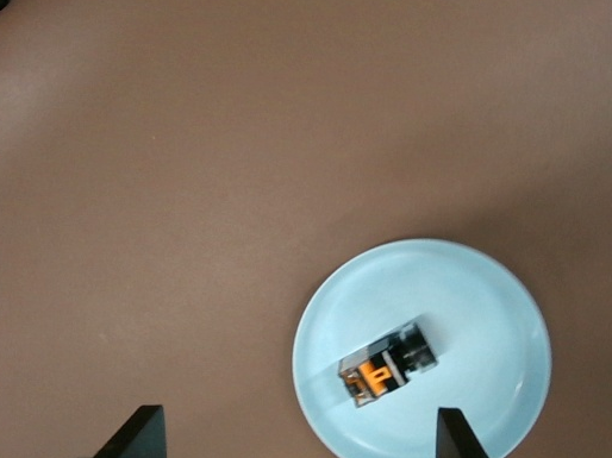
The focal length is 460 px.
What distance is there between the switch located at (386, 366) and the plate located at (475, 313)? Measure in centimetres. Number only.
7.9

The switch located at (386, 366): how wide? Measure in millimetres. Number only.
37

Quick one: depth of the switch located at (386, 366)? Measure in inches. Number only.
12.6

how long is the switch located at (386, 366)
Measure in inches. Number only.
2.6

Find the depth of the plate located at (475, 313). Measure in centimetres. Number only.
33.9

